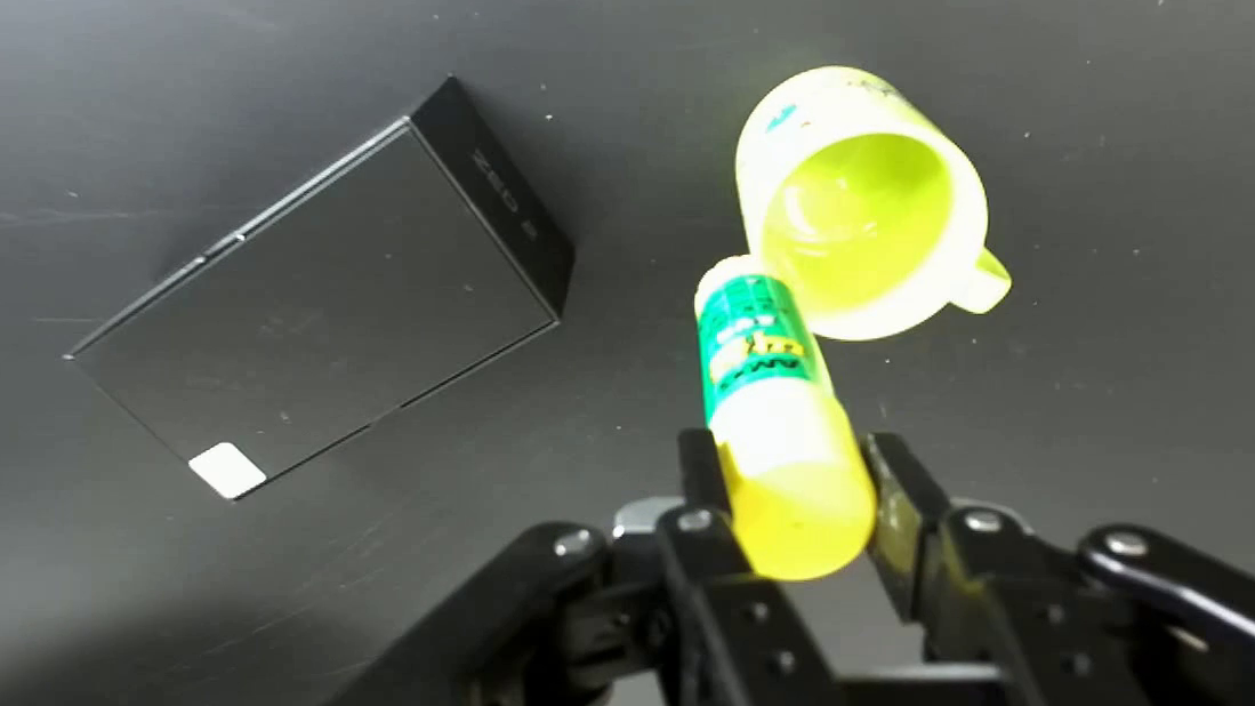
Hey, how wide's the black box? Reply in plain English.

The breadth of the black box is about 10.1 cm.

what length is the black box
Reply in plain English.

Along its longest axis, the black box measures 20.9 cm.

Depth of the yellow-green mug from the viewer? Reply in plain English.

The yellow-green mug appears at a camera distance of 39.1 cm.

